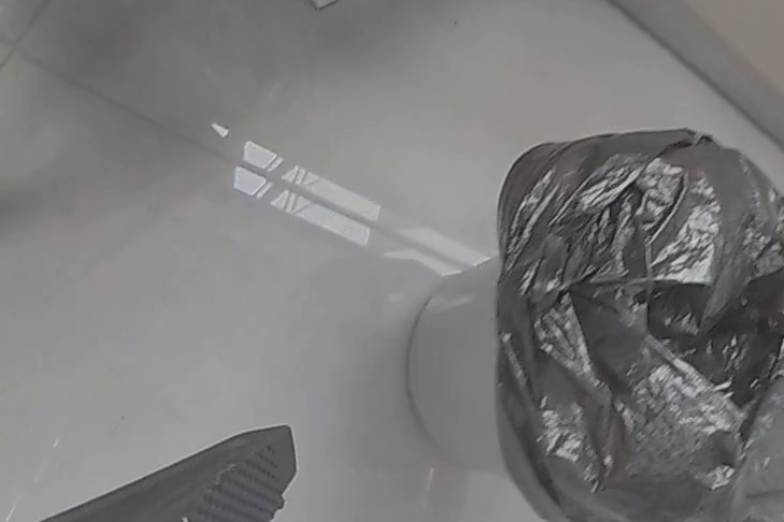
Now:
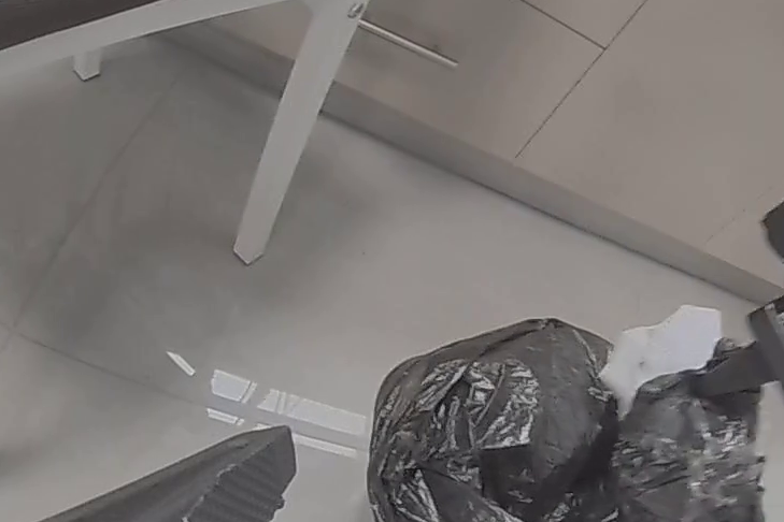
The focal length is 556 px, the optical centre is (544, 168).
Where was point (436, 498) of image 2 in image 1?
[590, 338]
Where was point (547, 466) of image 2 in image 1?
[712, 316]
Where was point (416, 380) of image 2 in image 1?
[577, 171]
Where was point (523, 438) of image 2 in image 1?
[700, 276]
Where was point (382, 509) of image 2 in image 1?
[516, 342]
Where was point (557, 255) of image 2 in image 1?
[655, 81]
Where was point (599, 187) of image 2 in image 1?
[725, 15]
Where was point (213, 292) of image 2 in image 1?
[272, 35]
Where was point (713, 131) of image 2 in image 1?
out of view
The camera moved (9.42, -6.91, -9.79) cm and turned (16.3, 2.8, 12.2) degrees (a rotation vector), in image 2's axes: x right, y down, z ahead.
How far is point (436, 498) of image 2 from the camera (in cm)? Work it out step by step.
Same point in image 1: (590, 338)
Lens distortion: too large to triangulate
Estimated depth ≈ 29.9 cm
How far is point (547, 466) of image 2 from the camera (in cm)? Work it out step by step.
Same point in image 1: (712, 316)
Lens distortion: too large to triangulate
Estimated depth ≈ 34.9 cm
